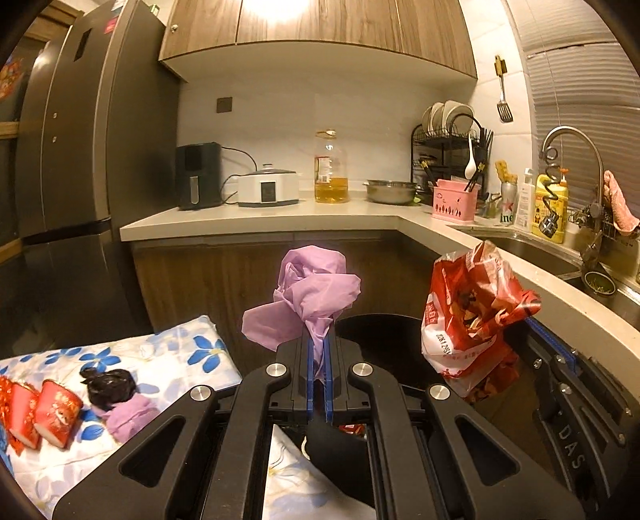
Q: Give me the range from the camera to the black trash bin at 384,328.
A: Approx. 36.6 cm.
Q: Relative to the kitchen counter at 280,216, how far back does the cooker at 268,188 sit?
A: Approx. 19.5 cm.
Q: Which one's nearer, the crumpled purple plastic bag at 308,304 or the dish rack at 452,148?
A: The crumpled purple plastic bag.
